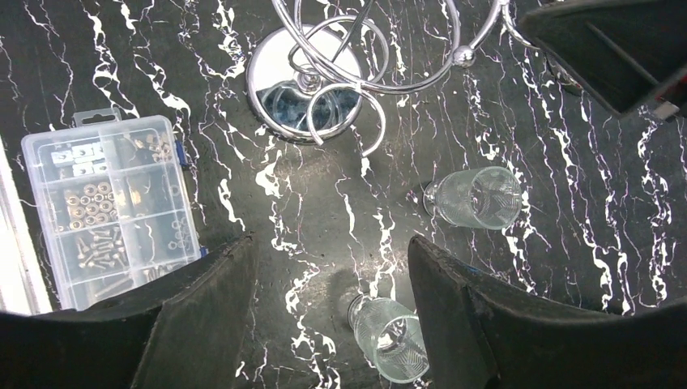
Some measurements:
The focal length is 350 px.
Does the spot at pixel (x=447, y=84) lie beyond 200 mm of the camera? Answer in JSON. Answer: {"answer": true}
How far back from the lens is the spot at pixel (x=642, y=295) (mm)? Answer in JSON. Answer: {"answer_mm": 563}
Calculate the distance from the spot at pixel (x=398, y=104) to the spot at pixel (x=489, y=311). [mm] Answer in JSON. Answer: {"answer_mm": 426}
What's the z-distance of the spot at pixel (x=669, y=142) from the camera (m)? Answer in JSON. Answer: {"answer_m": 0.582}
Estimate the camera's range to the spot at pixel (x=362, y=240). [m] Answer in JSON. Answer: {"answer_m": 0.455}
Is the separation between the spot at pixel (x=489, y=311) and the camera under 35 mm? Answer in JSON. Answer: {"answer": false}
